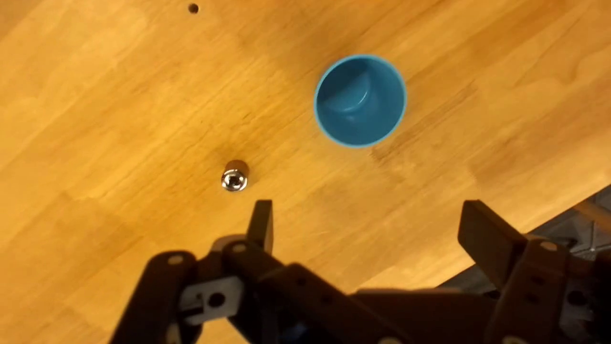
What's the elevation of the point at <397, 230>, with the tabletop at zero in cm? 0.0 cm
